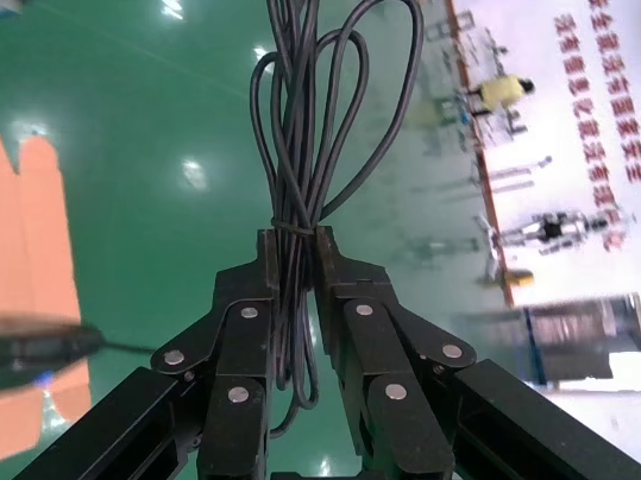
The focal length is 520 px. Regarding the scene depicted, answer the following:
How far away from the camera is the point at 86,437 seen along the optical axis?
77mm

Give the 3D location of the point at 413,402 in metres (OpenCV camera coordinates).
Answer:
(0.015, 0.027, 0.087)

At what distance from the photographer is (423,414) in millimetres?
85

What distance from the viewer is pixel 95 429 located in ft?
0.259

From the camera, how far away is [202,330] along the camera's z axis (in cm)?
10.7

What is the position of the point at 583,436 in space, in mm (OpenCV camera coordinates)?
(40, 30, 84)

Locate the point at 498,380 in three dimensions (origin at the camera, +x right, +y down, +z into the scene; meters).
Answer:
(0.031, 0.025, 0.096)

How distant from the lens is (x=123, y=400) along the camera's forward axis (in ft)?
0.281

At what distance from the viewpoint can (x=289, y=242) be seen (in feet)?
0.480

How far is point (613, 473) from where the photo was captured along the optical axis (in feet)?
0.254

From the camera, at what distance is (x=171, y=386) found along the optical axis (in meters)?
0.090

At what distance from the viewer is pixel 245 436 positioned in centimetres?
7.8
